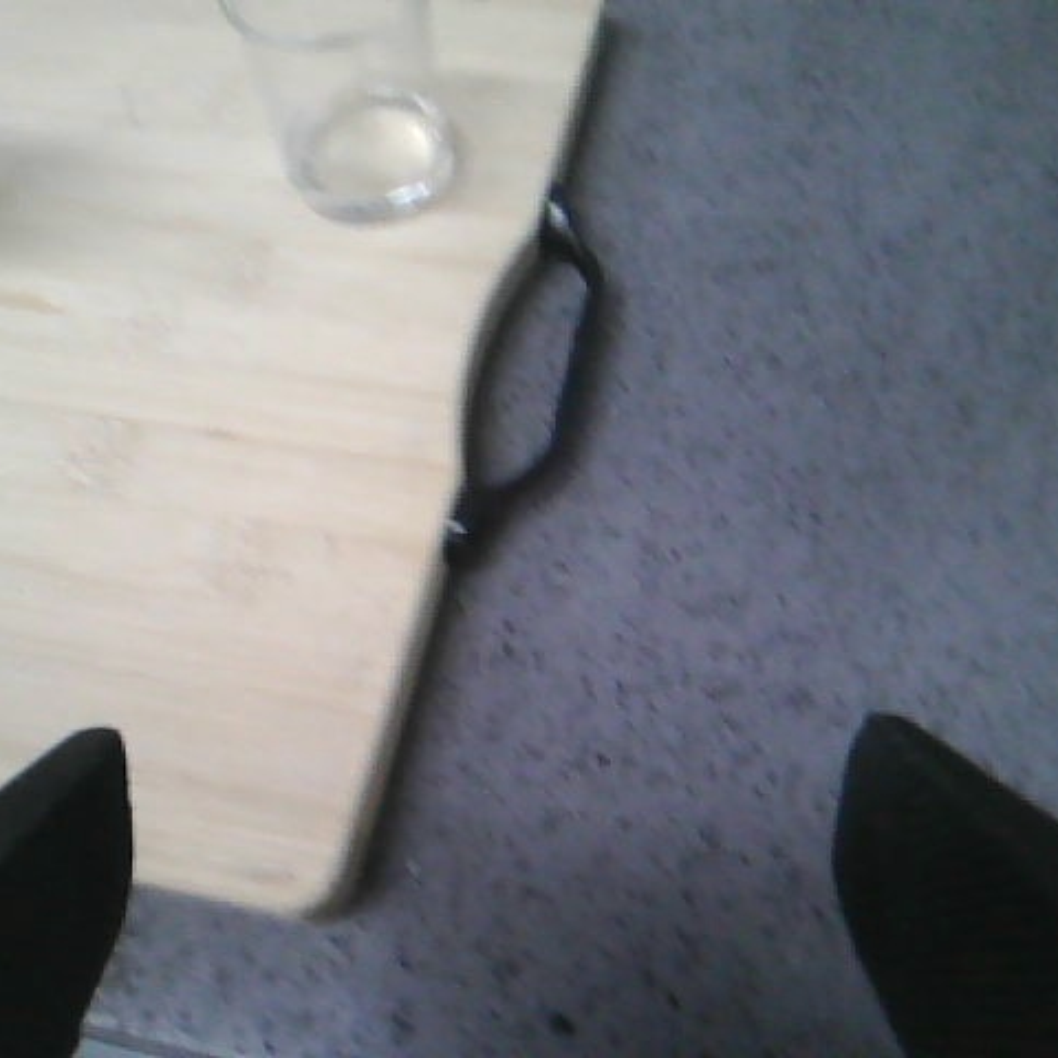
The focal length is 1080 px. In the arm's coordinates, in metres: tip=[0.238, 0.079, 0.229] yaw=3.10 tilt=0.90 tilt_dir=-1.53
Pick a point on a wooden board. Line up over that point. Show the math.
Wooden board: at (122, 430)
Where the gripper would land: (564, 955)
Error right in the image ≈ -0.097 m
Error up in the image ≈ 0.116 m
Image right, in the arm's axes = (cos(yaw), sin(yaw)) = (cos(3.10), sin(3.10)) = (-0.999, 0.042)
Image up, in the arm's axes = (-sin(yaw), cos(yaw)) = (-0.042, -0.999)
Move = error right * image right + error up * image up = -0.097 * (-0.999, 0.042) + 0.116 * (-0.042, -0.999) = (0.092, -0.120) m
Target = tip + move = (0.238, 0.079) + (0.092, -0.120) = (0.330, -0.041) m
Length of the move = sqrt(0.092^2 + (-0.120)^2) = 0.151 m
Already lined up (within 0.02 m)? 0.151 >= 0.02, so no
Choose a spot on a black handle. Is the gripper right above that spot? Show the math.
Black handle: at (483, 501)
Where the gripper would land: (564, 955)
Error right in the image ≈ -0.012 m
Error up in the image ≈ 0.094 m
Image right, in the arm's axes = (cos(yaw), sin(yaw)) = (cos(3.10), sin(3.10)) = (-0.999, 0.042)
Image up, in the arm's axes = (-sin(yaw), cos(yaw)) = (-0.042, -0.999)
Move = error right * image right + error up * image up = -0.012 * (-0.999, 0.042) + 0.094 * (-0.042, -0.999) = (0.008, -0.094) m
Target = tip + move = (0.238, 0.079) + (0.008, -0.094) = (0.246, -0.015) m
Length of the move = sqrt(0.008^2 + (-0.094)^2) = 0.094 m
Lined up (within 0.02 m)? 0.094 >= 0.02, so no
